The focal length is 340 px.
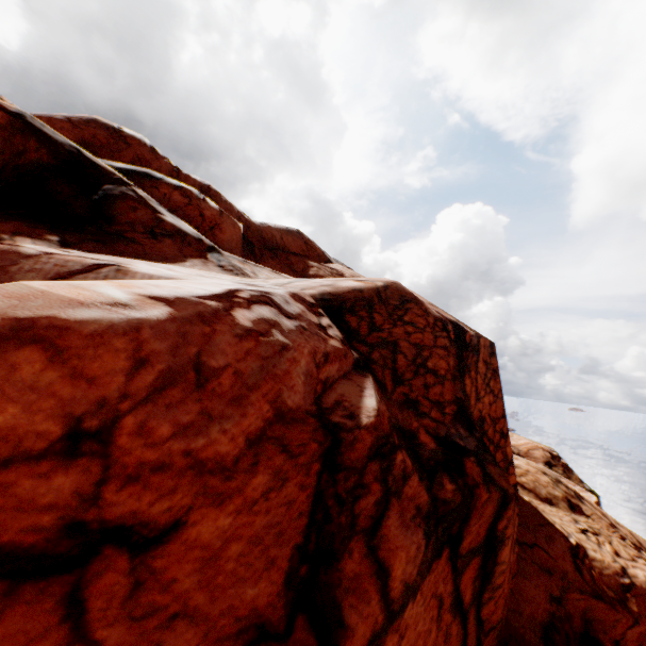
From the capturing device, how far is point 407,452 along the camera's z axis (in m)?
5.72

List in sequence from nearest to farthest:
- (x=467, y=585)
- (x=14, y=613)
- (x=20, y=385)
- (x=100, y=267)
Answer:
(x=20, y=385) → (x=14, y=613) → (x=467, y=585) → (x=100, y=267)

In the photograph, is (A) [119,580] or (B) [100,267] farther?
(B) [100,267]

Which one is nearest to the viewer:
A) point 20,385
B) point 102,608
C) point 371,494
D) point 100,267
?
point 20,385

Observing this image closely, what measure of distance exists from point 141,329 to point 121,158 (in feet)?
58.0

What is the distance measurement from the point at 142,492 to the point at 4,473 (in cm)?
106

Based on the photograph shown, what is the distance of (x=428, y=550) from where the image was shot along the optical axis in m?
5.31

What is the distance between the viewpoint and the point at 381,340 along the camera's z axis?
24.3 ft

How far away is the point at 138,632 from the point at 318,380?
3.46m

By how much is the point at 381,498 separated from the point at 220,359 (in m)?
3.17

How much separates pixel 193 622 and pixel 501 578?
21.7ft

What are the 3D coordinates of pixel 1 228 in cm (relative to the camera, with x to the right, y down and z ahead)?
(-736, -217, 784)

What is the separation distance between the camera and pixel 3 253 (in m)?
6.95

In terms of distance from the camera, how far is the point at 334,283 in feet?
29.2

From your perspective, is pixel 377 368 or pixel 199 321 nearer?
pixel 199 321

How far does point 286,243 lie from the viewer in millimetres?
24036

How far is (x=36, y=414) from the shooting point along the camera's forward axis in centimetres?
270

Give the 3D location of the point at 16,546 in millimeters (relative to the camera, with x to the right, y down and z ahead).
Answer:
(-2464, 1800, 2771)

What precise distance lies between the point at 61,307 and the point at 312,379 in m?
3.33

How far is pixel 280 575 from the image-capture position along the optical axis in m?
4.17

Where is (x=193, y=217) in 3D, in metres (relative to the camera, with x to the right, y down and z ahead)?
(-5.98, -4.86, 15.73)

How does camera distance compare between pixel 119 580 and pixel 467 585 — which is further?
pixel 467 585

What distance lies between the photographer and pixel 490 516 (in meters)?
6.41
